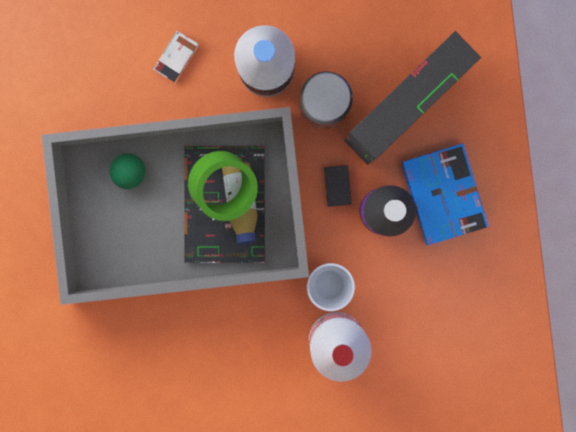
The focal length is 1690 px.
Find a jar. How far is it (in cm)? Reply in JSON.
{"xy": [325, 99], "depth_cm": 254.1}
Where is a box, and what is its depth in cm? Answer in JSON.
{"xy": [412, 98], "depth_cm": 242.3}
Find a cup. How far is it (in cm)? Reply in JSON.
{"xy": [330, 286], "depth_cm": 268.9}
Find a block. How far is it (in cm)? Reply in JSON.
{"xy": [338, 186], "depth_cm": 267.2}
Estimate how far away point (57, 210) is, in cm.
257.3
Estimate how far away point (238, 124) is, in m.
2.664
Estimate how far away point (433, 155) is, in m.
2.649
